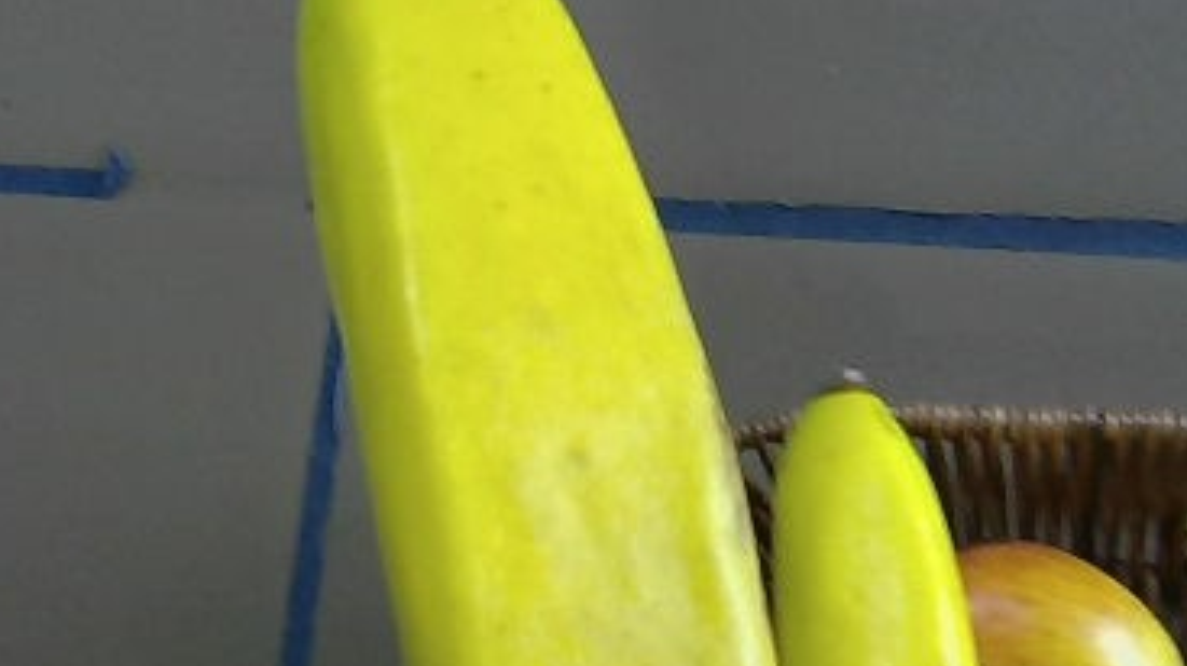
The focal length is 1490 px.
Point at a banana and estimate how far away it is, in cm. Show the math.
Location: (551, 460)
Edges: (370, 497), (730, 435)
Size in the image = sqrt((730 - 370)**2 + (497 - 435)**2) = 365 px
True size ~ 3.5 cm
Distance = focal length * true size / size in the image = 1490 * 3.5 / 365 = 14.3 cm
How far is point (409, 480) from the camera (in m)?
0.14
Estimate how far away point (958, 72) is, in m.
0.42
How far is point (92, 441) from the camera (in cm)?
48.9
